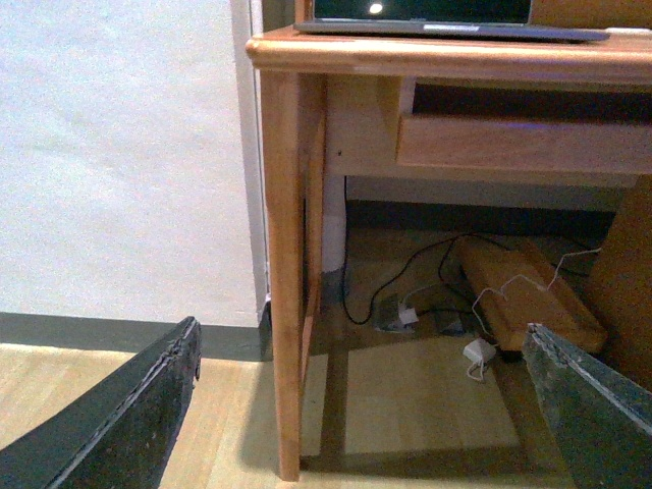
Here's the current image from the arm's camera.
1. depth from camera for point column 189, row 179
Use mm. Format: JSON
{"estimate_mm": 755}
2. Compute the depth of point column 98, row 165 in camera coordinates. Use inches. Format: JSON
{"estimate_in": 29.4}
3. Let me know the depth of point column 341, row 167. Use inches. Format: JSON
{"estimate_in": 35.9}
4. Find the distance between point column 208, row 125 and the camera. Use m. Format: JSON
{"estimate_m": 0.701}
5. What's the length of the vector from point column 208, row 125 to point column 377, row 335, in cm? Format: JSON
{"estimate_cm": 67.1}
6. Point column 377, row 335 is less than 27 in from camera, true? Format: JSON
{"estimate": false}
